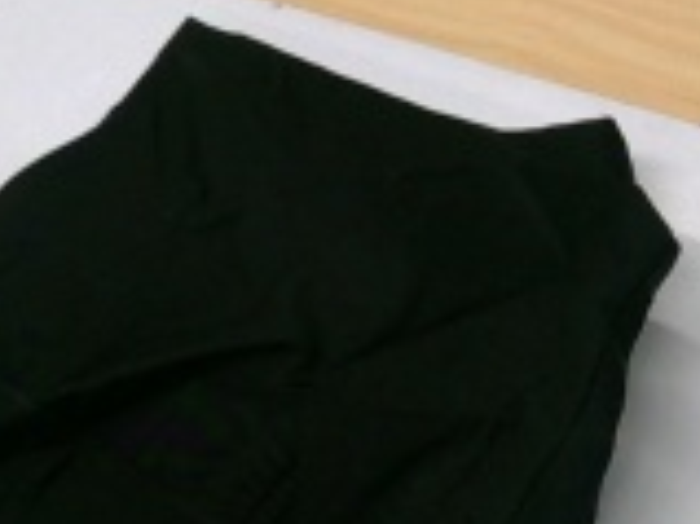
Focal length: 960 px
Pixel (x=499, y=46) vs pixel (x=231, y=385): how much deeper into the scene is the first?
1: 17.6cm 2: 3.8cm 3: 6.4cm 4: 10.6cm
4
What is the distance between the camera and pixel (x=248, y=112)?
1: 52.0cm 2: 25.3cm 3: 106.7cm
2
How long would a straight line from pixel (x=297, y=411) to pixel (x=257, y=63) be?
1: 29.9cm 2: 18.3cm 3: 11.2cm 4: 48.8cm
3
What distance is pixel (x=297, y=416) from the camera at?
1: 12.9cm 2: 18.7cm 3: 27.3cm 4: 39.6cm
2
